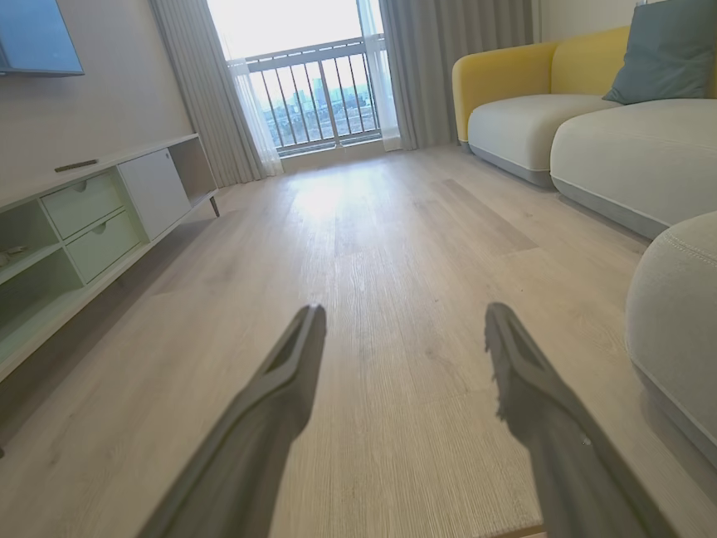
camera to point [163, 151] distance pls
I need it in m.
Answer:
Point [163, 151] sits about 1.924 metres away.
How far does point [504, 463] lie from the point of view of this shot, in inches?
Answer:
That's 25.4 inches.
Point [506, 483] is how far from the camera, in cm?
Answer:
I'd estimate 61.5 centimetres.
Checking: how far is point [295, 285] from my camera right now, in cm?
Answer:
I'd say 148.3 centimetres.
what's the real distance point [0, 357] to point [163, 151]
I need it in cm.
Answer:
About 114.0 centimetres, straight-line.
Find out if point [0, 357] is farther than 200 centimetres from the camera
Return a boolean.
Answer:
False
